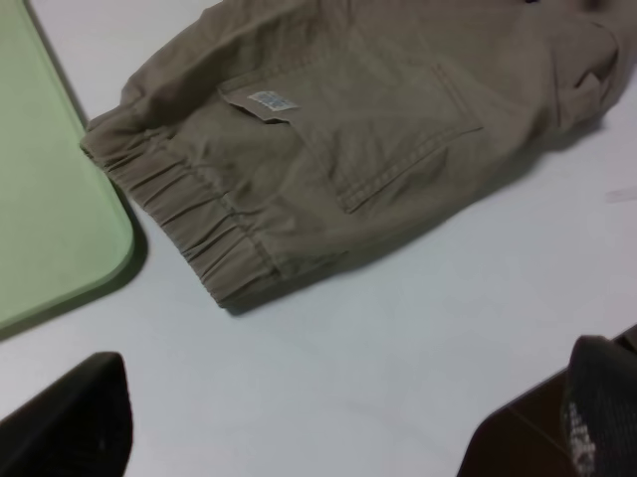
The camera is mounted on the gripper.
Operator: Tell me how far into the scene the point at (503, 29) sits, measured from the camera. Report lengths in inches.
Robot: about 18.0 in
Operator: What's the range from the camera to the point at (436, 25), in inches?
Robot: about 18.7 in
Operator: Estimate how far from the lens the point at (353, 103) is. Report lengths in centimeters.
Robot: about 42.9 cm
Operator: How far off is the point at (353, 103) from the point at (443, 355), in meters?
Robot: about 0.184 m
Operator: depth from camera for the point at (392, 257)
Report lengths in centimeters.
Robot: about 40.8 cm
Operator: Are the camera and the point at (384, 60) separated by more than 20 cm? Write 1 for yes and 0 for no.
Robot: 1
